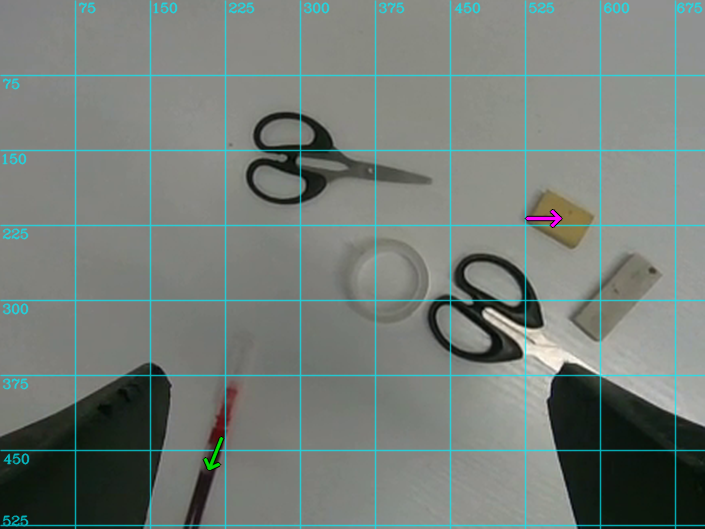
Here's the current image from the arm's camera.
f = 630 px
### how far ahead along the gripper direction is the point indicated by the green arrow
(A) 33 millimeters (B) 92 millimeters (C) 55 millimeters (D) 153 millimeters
(B)

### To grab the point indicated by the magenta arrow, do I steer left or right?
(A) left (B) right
(B)

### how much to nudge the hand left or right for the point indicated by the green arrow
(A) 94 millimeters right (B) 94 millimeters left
(B)

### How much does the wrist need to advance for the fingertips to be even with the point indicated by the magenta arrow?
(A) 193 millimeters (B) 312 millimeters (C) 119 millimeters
(A)

